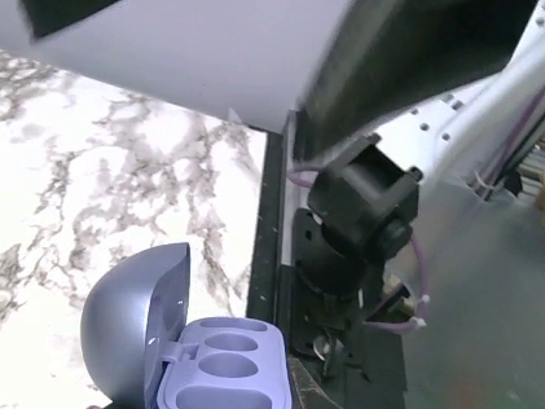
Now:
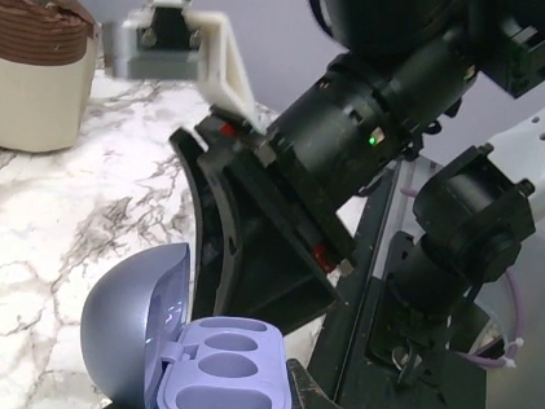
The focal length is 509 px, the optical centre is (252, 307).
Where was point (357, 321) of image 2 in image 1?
[276, 318]
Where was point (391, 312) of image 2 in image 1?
[306, 301]
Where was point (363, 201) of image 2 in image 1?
[258, 181]
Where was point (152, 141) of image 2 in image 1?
[26, 169]
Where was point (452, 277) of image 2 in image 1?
[355, 261]
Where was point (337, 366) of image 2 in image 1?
hidden
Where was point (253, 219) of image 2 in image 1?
hidden
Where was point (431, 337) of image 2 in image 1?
[347, 317]
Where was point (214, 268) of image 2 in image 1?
hidden
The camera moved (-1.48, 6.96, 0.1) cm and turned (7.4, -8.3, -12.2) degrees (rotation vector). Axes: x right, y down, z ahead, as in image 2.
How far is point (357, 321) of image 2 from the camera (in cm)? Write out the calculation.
Same point in image 1: (276, 318)
Lens distortion: small
With the camera's turn undone = (276, 318) rotated by (-7.4, 8.3, 12.2) degrees = (341, 398)
Parallax in y = 398 - 321 = 77 px
Pixels from centre = 398 - 307 = 91 px
Depth = (focal length × move down - pixels from centre × move ahead) / parallax = (509 × 6.96 - 91 × 0.1) / 77 = (3542.64 - 9.1) / 77 = 3533.54 / 77 = 45.9 cm
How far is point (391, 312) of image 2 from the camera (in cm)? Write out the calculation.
Same point in image 1: (306, 301)
Lens distortion: small
With the camera's turn undone = (306, 301) rotated by (-7.4, 8.3, 12.2) degrees = (376, 387)
Parallax in y = 387 - 312 = 75 px
Pixels from centre = 387 - 307 = 80 px
Depth = (focal length × move down - pixels from centre × move ahead) / parallax = (509 × 6.96 - 80 × 0.1) / 75 = (3542.64 - 8) / 75 = 3534.64 / 75 = 47.1 cm
